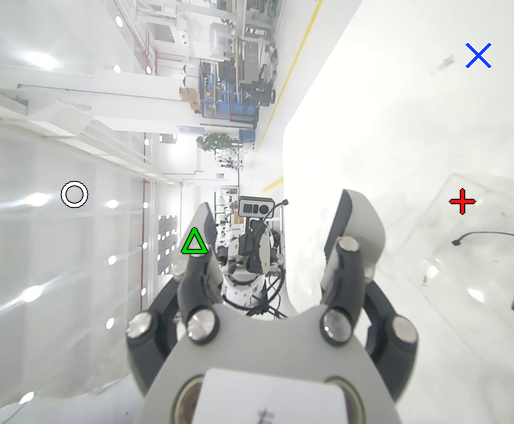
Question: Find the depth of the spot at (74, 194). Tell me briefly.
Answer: The spot at (74, 194) sits 4.105m from the camera.

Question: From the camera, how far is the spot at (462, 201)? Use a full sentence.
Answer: In this image, the depth of the spot at (462, 201) is roughly 0.151m.

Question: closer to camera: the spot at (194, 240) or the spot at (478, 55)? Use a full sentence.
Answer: Of the two, the spot at (194, 240) and the spot at (478, 55), the one nearest the camera is the spot at (194, 240).

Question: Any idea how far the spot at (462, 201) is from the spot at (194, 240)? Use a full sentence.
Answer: In the real scene, the spot at (462, 201) and the spot at (194, 240) are separated by 0.210m, point to point.

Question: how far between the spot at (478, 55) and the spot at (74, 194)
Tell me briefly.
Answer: The spot at (478, 55) and the spot at (74, 194) are 6.161m apart.

